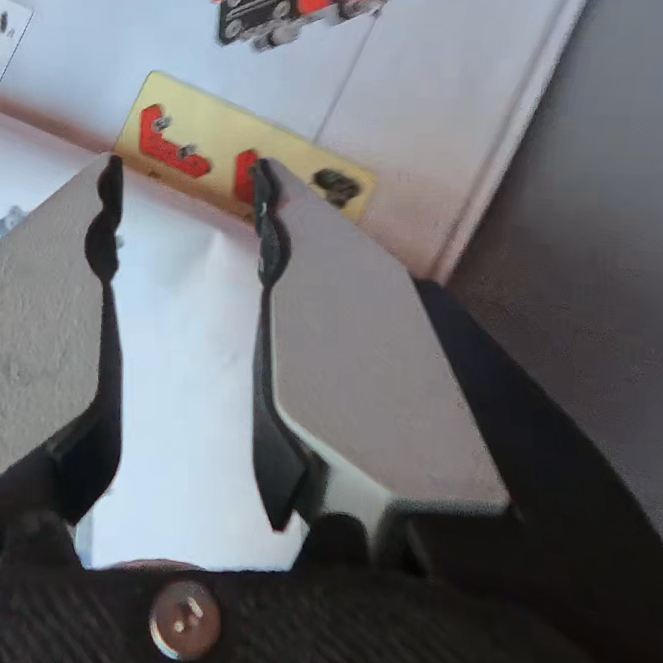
Is distance camera to the spot at 155,535 smaller than 10 cm?
(A) No (B) Yes
=> A
Is distance camera to the spot at 43,308 smaller than 10 cm?
(A) Yes (B) No
=> A
Is distance camera to the spot at 258,472 smaller than 3.8 cm?
(A) No (B) Yes
=> A
Is distance camera to the spot at 603,646 smaller than 16 cm?
(A) No (B) Yes
=> B
Is distance camera to the spot at 167,142 smaller than 30 cm?
(A) No (B) Yes
=> B
Is distance camera to the spot at 497,90 smaller than 10 cm?
(A) Yes (B) No
=> B
How far from the spot at 43,308 is the spot at 497,90?
(A) 31.1 cm (B) 57.6 cm (C) 16.8 cm
=> C
